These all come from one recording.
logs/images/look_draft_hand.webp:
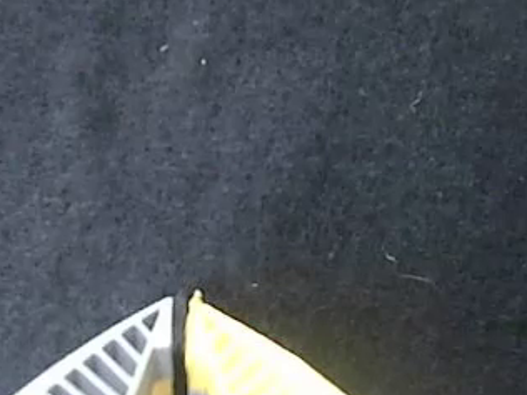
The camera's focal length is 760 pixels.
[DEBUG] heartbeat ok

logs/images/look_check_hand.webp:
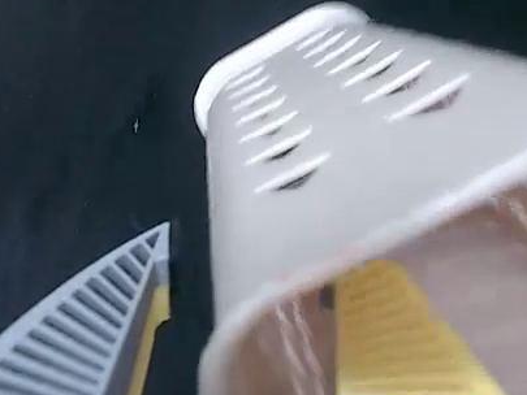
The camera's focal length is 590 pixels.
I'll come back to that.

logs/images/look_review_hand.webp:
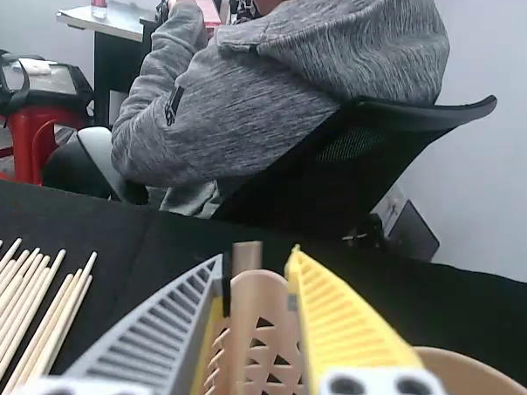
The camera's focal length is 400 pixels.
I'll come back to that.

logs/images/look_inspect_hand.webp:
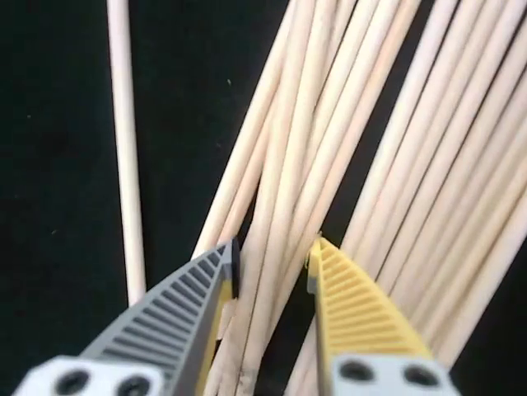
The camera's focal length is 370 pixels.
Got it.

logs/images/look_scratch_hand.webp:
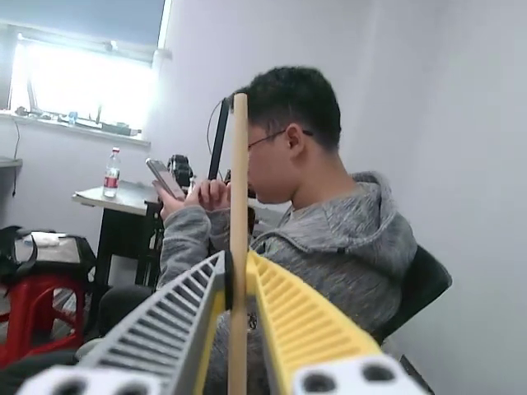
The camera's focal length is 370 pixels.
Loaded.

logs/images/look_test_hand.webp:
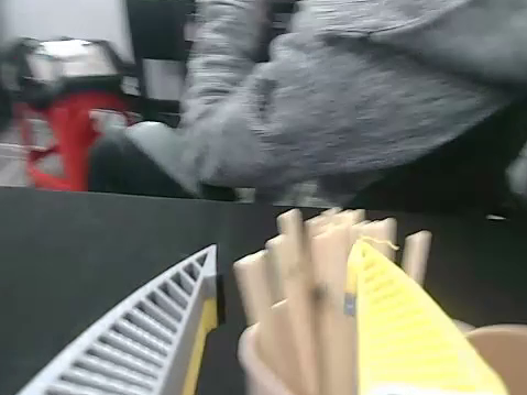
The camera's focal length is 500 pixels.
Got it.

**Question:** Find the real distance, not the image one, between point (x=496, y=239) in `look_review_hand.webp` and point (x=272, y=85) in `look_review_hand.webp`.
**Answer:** Approximately 94 cm

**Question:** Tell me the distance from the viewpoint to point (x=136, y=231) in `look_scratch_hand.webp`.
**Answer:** Approximately 161 cm

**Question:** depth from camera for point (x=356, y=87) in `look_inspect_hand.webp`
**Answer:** Approximately 11 cm

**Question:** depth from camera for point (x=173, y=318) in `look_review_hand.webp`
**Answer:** Approximately 10 cm

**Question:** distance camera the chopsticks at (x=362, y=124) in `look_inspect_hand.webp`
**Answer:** Approximately 11 cm

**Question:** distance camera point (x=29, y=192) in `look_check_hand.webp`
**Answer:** Approximately 23 cm

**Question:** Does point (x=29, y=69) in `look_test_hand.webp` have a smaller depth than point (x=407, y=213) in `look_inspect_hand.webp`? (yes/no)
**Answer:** No

